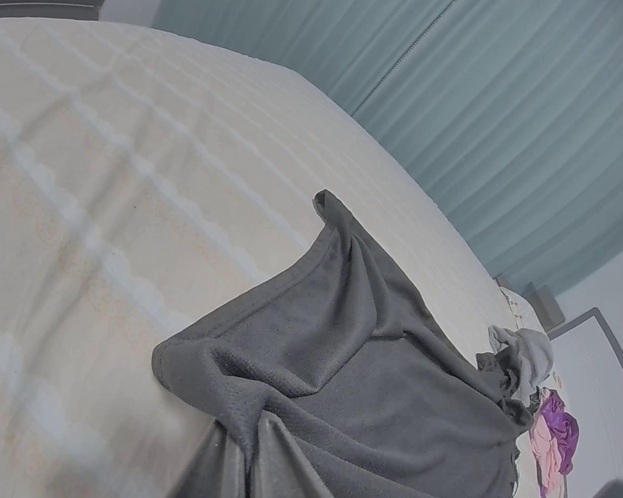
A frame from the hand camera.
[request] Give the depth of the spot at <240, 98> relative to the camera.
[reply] 42cm
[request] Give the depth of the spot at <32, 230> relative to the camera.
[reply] 9cm
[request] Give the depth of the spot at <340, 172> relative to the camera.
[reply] 48cm
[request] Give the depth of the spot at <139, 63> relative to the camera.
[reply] 29cm
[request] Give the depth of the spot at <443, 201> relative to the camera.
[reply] 153cm
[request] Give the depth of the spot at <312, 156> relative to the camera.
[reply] 43cm
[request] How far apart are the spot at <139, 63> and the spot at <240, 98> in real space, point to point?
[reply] 17cm
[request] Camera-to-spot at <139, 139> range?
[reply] 19cm
